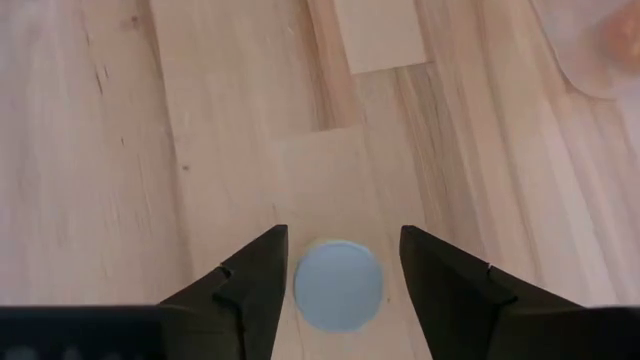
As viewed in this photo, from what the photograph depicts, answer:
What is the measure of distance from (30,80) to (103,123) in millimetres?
42

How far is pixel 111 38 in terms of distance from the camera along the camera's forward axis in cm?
16.1

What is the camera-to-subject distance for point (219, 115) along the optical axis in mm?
159

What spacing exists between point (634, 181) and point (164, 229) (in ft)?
0.78

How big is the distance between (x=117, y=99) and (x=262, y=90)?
2.78 inches

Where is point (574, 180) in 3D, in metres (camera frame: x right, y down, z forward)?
(0.132, -0.001, 0.164)

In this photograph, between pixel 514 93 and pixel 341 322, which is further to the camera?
pixel 514 93

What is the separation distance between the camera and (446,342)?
77mm

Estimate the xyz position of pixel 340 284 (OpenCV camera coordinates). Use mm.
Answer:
(7, 30, 93)

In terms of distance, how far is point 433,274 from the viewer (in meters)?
0.08

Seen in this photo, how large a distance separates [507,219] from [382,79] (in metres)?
0.09

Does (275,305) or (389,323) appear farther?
(389,323)

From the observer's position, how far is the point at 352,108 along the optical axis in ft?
0.53

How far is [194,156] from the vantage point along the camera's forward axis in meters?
0.16

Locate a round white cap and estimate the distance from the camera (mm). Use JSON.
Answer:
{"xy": [339, 285], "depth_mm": 93}

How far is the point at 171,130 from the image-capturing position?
157mm

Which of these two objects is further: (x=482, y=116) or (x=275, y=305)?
(x=482, y=116)

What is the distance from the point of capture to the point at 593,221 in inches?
6.39
